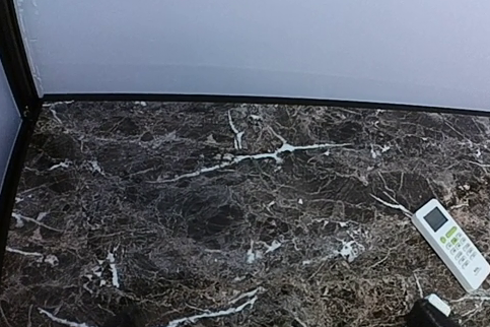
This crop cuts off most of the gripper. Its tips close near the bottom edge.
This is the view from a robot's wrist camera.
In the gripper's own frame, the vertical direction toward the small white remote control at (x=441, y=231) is down.
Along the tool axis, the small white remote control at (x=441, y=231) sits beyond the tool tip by 27 cm.
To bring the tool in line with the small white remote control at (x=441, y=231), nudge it right.
